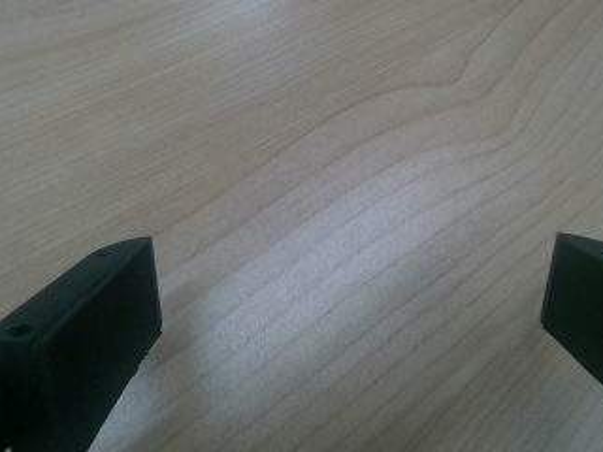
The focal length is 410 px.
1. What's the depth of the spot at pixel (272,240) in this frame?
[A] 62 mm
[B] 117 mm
[B] 117 mm
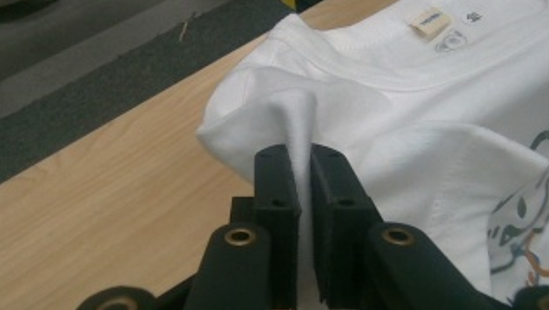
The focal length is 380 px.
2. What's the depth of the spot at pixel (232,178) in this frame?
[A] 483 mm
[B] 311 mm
[B] 311 mm
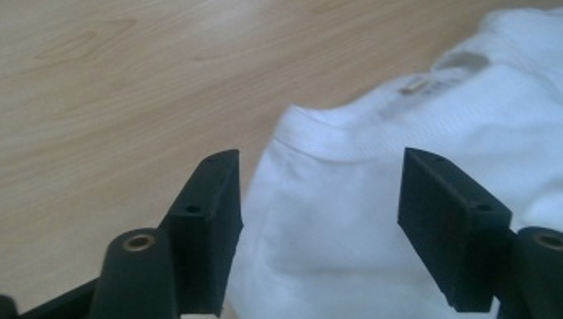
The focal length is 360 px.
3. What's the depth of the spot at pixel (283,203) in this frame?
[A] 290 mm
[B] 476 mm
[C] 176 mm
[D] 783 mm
[C] 176 mm
